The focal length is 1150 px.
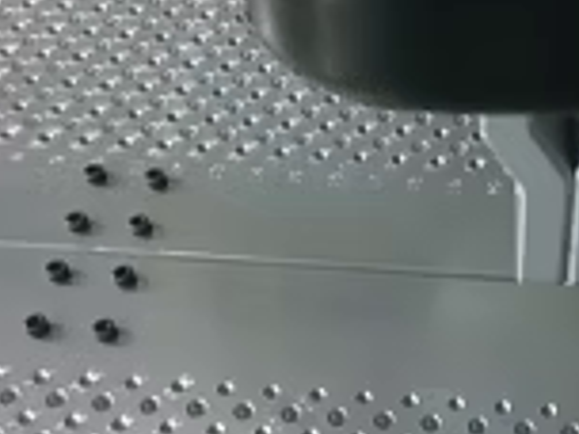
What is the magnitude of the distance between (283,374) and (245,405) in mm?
21

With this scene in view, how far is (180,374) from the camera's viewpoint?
1.700ft

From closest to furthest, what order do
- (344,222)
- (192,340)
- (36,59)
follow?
(192,340) → (344,222) → (36,59)

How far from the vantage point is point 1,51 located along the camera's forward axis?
2.181 ft

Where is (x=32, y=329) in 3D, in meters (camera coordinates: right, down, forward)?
(-0.111, 0.049, 0.538)

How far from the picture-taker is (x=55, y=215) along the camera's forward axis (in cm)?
58.4

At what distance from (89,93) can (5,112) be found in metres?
0.04

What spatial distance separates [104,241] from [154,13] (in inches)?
6.46

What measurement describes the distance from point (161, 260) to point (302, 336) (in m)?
0.08

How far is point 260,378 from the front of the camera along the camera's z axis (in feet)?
1.68

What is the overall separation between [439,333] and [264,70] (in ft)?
0.64

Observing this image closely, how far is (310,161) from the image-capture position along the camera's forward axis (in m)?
0.59

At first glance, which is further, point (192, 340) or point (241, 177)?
point (241, 177)

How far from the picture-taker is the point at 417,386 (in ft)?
1.64

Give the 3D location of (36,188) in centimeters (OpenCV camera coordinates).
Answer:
(-12.2, -1.4, 59.7)

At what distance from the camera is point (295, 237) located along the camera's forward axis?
0.56 metres

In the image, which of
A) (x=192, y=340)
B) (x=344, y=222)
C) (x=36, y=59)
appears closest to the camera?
(x=192, y=340)

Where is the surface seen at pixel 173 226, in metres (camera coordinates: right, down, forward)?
(-0.055, 0.004, 0.572)

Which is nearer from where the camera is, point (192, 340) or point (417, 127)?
point (192, 340)

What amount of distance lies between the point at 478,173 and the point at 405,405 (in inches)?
5.37

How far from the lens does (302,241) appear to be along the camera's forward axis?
55.8 cm

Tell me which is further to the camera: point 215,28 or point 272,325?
point 215,28

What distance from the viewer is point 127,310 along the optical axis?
544mm
